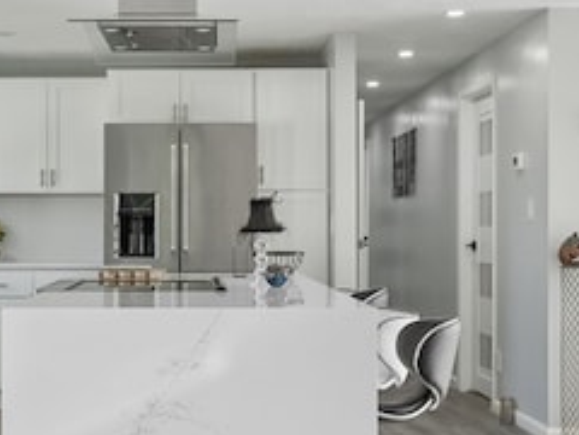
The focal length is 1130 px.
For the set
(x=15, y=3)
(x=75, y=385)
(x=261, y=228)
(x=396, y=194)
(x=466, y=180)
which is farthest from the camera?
(x=396, y=194)

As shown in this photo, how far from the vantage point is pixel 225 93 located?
7.06 metres

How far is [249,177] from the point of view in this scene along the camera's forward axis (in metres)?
6.83

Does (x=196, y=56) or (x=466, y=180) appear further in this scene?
(x=466, y=180)

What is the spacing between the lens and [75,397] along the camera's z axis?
3.00 meters

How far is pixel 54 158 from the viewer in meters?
7.32

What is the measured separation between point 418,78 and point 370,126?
3.58m

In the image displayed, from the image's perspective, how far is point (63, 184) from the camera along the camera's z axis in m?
7.32

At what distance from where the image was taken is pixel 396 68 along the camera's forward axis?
8.38 metres

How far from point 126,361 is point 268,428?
429 millimetres

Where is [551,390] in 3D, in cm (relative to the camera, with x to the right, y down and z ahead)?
(139, 93, 616)

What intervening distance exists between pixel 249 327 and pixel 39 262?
4745 mm

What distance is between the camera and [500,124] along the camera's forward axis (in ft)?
23.5

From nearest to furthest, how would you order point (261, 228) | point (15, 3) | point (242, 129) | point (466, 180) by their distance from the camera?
point (261, 228) → point (15, 3) → point (242, 129) → point (466, 180)

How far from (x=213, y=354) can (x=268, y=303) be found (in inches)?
11.1

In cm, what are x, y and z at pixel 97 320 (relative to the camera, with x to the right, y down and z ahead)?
(-52, 28, 301)

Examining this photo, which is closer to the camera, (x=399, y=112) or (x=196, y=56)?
(x=196, y=56)

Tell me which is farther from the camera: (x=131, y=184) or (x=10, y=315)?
(x=131, y=184)

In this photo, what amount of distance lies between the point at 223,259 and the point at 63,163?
137 centimetres

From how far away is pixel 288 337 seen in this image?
121 inches

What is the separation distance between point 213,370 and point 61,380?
42 cm

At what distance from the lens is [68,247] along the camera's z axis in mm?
7625

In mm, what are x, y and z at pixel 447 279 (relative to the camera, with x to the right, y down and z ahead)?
(1169, 465, 8572)
